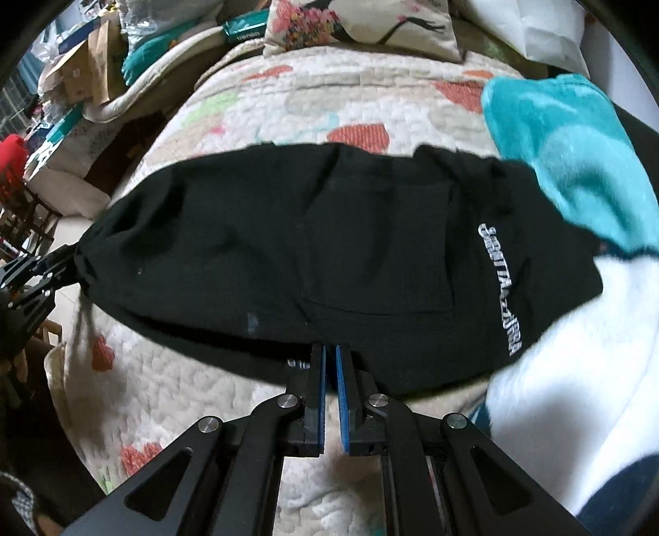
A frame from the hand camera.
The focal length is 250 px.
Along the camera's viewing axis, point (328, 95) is 25.9 cm out.
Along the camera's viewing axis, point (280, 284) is 14.5 cm out.
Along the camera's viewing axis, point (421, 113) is 22.4 cm out.
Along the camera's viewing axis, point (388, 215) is 14.0 cm out.
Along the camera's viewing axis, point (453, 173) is 14.2 cm out.
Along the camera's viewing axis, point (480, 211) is 12.6 cm out.
